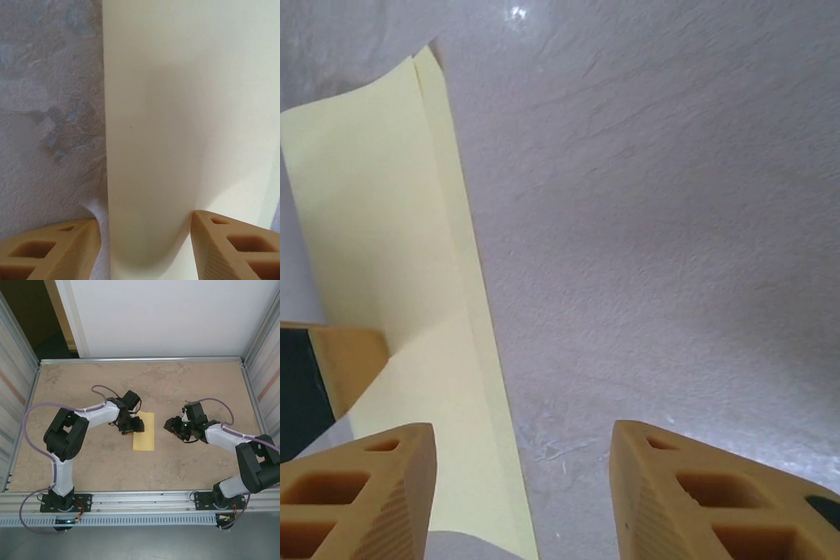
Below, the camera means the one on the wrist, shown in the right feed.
closer to viewer the sheet at (384, 210) vs point (586, 418):
Point (586, 418).
distance between point (668, 505) and the sheet at (384, 210):
174 mm.
depth of point (520, 131):
143 mm.
deeper of point (805, 265) and point (582, 339):
Point (582, 339).
estimated 3D distance, point (582, 339) to point (586, 418):
26 mm.
viewer distance to point (348, 498):
71 mm.
estimated depth of point (816, 186):
99 mm.
range point (816, 186) to point (348, 498):
106 mm.
